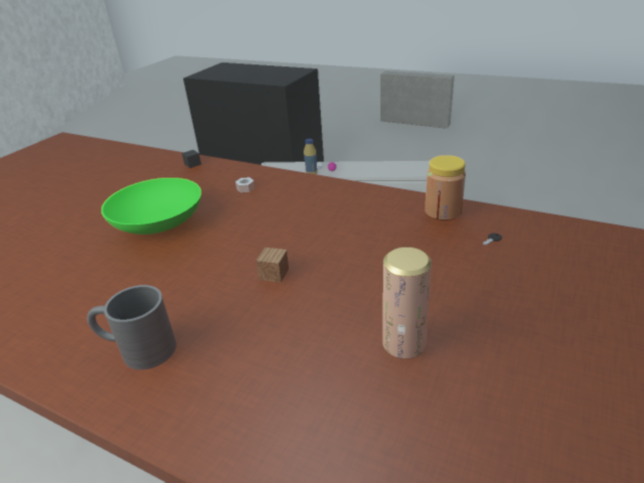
- the depth at the mug seen at column 141, row 333 in centimeters? Reply in plain English.
- Looks like 58.3 cm.
- How far does the camera sit from pixel column 66, row 173 in centimeters? Reply in plain English.
- Pixel column 66, row 173 sits about 113.9 cm away.
- Tell me the distance between pixel column 66, row 173 and the bowl seen at column 152, row 205. Report lengths in centimeters. Reply in plain English.
- 32.6 cm or so.
- Give me the range from the camera to pixel column 148, row 164. Report lengths in centimeters. Reply in plain English.
- 115.3 cm or so.
- What's the depth of the jar seen at column 445, row 187 in this frame in centimeters? Reply in plain English.
- 82.1 cm or so.
- Say which is more distant from the camera: the block seen at column 273, row 265 or the bowl seen at column 152, row 205. Reply in plain English.
- The bowl is further.
